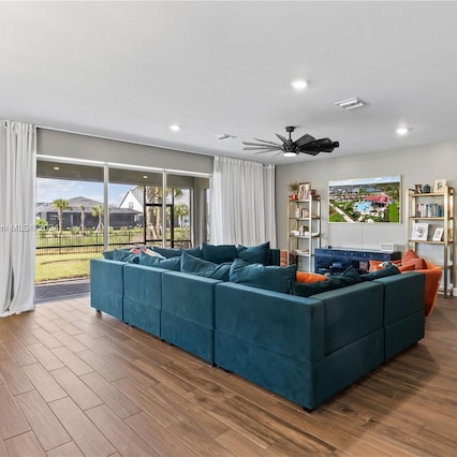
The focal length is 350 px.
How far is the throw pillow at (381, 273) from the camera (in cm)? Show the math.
Opposite edges: (361, 277), (398, 268)
Physical span ≈ 37.3 cm
Apparent span = √((398 - 361)² + (277 - 268)²) = 38 px
Distance from the camera = focal length · physical span / apparent span = 350 · 37.3 / 38 = 343.6 cm
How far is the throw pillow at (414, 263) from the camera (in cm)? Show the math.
Opposite edges: (400, 266), (425, 263)
Physical span ≈ 32.6 cm
Apparent span = √((425 - 400)² + (266 - 263)²) = 25 px
Distance from the camera = focal length · physical span / apparent span = 350 · 32.6 / 25 = 456.4 cm
